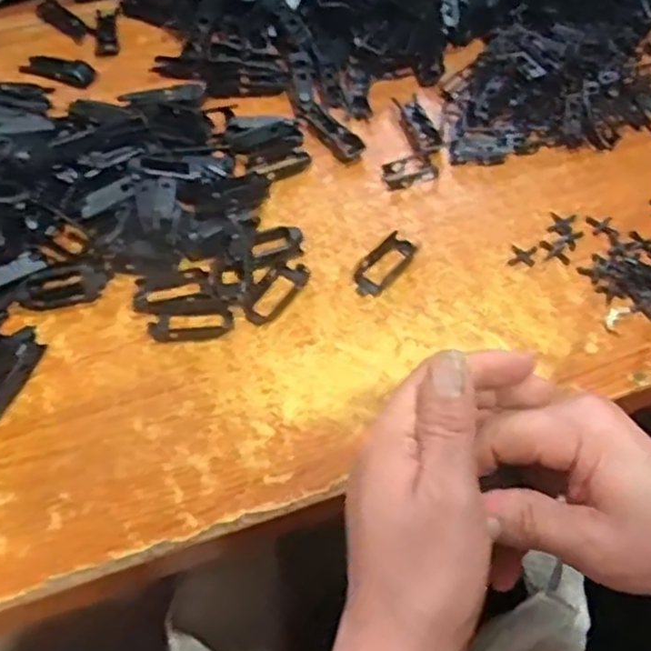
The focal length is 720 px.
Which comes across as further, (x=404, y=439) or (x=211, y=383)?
(x=211, y=383)

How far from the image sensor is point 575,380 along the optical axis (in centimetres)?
40.7

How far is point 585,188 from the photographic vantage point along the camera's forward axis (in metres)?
0.496

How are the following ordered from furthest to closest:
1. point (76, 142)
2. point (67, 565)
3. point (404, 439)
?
1. point (76, 142)
2. point (67, 565)
3. point (404, 439)

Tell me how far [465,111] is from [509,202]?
0.096 meters

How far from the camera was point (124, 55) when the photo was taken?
617mm

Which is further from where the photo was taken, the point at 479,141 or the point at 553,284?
the point at 479,141

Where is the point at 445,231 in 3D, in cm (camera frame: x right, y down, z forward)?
(8.2, -6.4, 47.8)

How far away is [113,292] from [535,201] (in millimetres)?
291

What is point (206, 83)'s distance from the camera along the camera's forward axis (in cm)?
57.0

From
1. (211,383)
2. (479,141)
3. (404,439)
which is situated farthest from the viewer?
(479,141)

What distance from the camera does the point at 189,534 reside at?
371 mm

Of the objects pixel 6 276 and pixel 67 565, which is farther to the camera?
pixel 6 276

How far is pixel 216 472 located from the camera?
1.276ft

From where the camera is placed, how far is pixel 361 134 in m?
0.549

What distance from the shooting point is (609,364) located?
41.0cm

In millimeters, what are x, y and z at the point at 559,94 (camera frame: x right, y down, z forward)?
(184, -181, 535)

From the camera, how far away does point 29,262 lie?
0.454 m

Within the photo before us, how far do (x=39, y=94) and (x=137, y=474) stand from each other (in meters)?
0.349

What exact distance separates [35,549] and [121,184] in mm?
228

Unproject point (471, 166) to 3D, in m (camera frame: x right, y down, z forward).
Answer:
(0.108, -0.117, 0.513)

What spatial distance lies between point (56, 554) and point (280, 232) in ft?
0.736

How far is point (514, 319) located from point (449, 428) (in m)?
0.171
